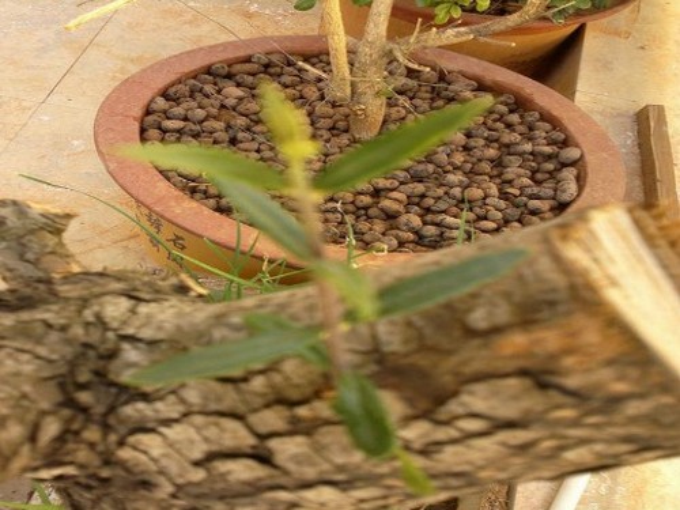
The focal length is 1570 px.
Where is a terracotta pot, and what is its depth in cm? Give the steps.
Position in the image: (221, 227)
Endpoints: (102, 158), (600, 129)
Size in pixels = √((600 - 102)² + (158 - 129)²) = 499 px
Physical size ≈ 36.0 cm
Distance from the camera = focal length · physical size / size in pixels = 1570 · 36.0 / 499 = 113.3 cm
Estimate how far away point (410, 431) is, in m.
0.668
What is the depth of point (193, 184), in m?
1.117
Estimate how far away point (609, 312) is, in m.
0.628
